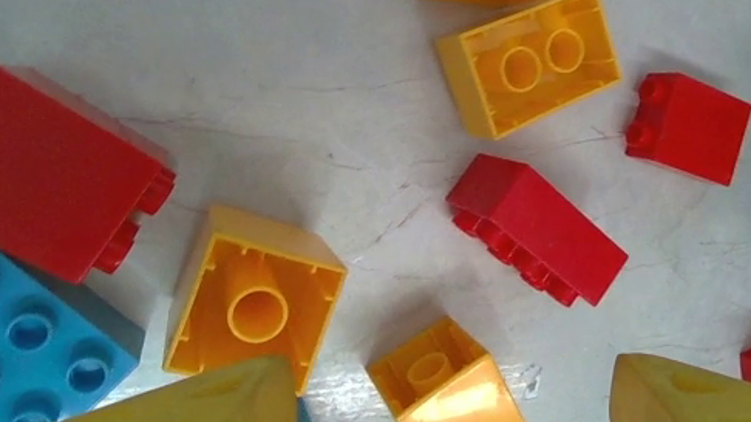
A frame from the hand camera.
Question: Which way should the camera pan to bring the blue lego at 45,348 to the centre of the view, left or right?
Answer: Left.

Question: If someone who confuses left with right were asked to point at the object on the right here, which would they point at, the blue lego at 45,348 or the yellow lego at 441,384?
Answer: The blue lego.

